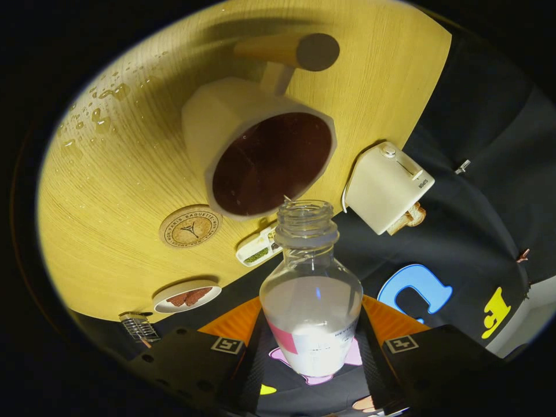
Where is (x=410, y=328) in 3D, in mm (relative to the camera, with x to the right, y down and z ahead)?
(67, 76, 63)

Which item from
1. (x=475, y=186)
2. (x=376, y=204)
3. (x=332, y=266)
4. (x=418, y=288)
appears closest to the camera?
(x=332, y=266)

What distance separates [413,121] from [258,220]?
53.4 centimetres

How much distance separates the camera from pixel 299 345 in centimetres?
8.7

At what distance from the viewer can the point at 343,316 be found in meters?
0.082

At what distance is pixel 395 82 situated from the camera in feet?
0.702

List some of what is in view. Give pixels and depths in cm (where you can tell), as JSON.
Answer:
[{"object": "wooden handle", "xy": [294, 52]}, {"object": "round cork coaster", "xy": [191, 227], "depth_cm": 25.2}, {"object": "white toaster", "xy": [388, 186], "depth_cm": 33.4}, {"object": "clear plastic bottle", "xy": [311, 300]}, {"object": "yellow wooden table", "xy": [114, 191]}, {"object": "white mug", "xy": [256, 157]}]

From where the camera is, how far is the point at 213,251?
347 millimetres

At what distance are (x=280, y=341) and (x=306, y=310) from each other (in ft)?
0.152

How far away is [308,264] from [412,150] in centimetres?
105.2

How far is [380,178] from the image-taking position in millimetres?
345

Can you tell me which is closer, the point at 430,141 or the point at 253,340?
the point at 253,340

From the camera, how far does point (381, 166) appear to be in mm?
343

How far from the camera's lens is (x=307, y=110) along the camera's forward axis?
8.0cm

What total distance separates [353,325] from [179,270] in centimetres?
33.2

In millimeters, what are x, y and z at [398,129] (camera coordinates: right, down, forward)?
(302, -249, 386)

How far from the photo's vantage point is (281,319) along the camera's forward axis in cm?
8.9
